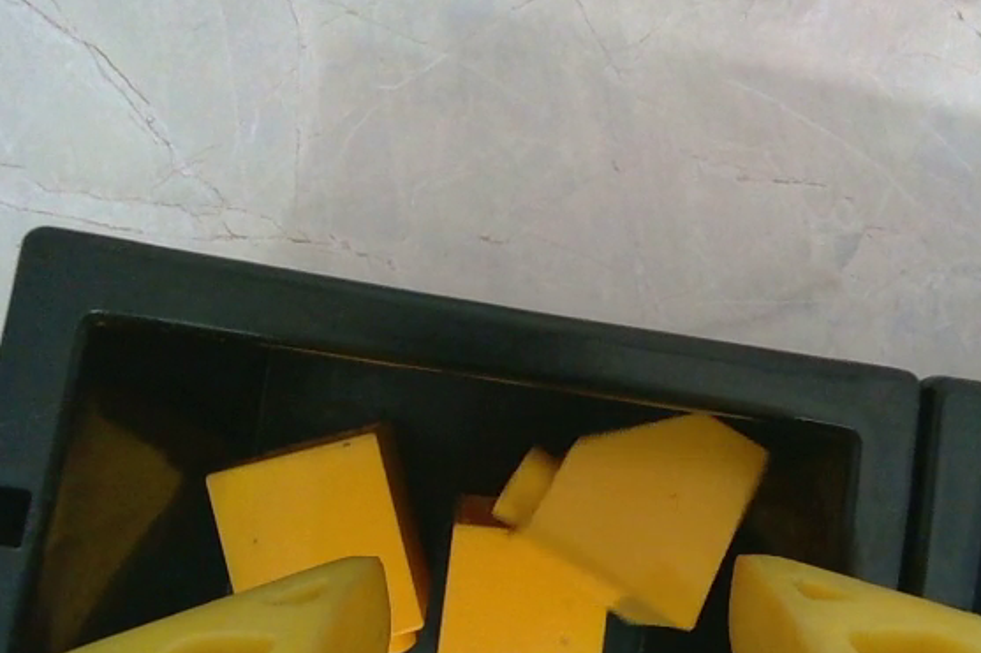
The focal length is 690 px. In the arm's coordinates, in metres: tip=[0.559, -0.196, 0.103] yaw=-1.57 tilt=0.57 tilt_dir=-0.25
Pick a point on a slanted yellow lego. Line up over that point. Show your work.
Slanted yellow lego: at (295, 511)
Spot straight below the gripper: (526, 538)
Offset right in the image ≈ -0.043 m
Offset up in the image ≈ 0.006 m
Image right, in the arm's axes = (cos(yaw), sin(yaw)) = (cos(-1.57), sin(-1.57)) = (0.001, -1.000)
Image up, in the arm's axes = (-sin(yaw), cos(yaw)) = (1.000, 0.001)
Move = offset right · image right + offset up · image up = -0.043 · (0.001, -1.000) + 0.006 · (1.000, 0.001) = (0.006, 0.043) m
New position = tip + move = (0.559, -0.196) + (0.006, 0.043) = (0.565, -0.153) m
Distance to move = √(0.006² + 0.043²) = 0.043 m
Lined up before the move (within 0.02 m)? 0.043 ≥ 0.02, so no
